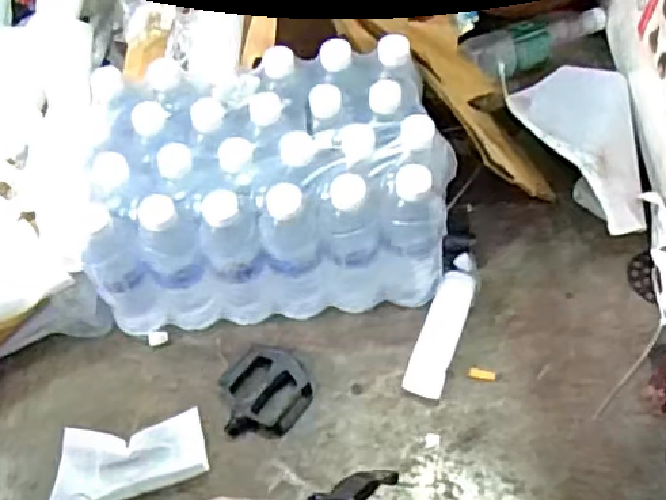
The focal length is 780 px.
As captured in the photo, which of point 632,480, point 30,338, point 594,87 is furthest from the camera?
point 594,87

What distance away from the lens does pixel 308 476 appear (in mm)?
815

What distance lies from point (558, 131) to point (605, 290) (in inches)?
7.83

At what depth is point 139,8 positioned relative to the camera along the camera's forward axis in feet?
3.28

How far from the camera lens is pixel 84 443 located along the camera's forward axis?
826mm

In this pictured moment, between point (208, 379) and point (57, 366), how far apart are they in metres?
0.18

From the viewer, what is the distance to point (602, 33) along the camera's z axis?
3.742 ft

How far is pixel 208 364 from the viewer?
0.89 metres

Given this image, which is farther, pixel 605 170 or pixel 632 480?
pixel 605 170

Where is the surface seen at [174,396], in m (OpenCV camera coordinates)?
(-0.180, 0.165, 0.881)

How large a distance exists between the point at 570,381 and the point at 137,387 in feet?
1.59

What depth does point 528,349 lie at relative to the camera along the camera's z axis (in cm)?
88.2

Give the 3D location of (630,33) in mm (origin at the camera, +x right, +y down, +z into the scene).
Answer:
(392, -286, 1052)

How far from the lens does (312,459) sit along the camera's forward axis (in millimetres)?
822

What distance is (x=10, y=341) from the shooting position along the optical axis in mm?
873

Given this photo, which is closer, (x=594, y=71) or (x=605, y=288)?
(x=605, y=288)

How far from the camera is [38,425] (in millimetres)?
864

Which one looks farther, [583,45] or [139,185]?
[583,45]

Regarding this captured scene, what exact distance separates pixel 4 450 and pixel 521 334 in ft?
1.93

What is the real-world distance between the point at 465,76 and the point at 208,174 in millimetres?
428

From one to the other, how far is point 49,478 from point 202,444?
6.57 inches

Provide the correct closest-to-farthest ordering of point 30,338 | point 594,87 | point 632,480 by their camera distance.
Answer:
point 632,480 < point 30,338 < point 594,87

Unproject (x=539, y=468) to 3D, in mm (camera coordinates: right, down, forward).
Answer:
(209, 221, 805)
